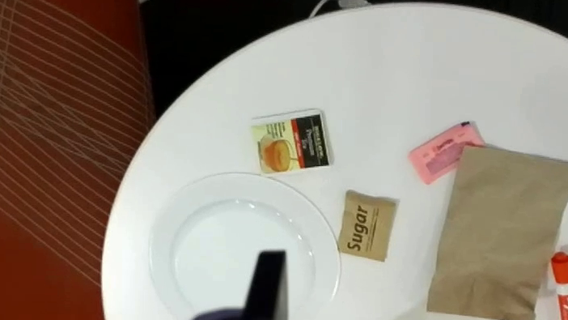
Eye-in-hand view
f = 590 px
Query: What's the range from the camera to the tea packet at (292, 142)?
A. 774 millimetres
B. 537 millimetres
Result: B
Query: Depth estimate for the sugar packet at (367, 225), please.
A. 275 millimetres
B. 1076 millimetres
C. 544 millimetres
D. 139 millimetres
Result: C
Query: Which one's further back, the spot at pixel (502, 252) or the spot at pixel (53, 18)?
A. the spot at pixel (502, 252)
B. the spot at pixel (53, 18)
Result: B
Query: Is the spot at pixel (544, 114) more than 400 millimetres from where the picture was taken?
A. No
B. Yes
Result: B
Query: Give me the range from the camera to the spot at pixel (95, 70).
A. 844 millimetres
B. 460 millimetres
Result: A
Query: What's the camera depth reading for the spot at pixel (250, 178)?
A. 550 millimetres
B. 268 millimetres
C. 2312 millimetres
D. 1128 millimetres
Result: A
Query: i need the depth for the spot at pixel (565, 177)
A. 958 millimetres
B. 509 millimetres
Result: B
